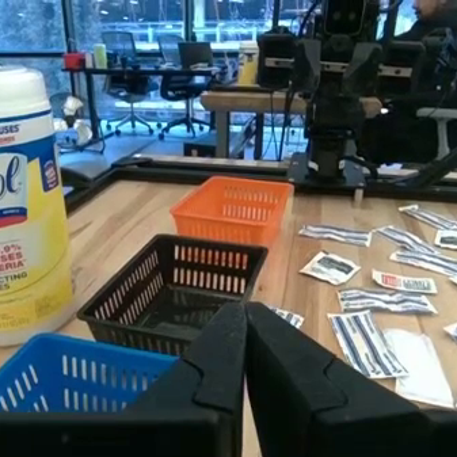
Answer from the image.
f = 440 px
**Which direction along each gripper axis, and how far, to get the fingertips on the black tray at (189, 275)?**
The gripper should go 0.028 metres to the left, 0.126 metres down and 0.319 metres forward.

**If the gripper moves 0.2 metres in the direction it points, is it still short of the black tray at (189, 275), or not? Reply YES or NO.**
YES.

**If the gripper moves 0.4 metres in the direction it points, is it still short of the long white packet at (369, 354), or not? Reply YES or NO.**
NO.

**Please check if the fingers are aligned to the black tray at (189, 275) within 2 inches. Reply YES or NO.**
NO.

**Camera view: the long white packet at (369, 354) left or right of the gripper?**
Right, as far as I can tell.

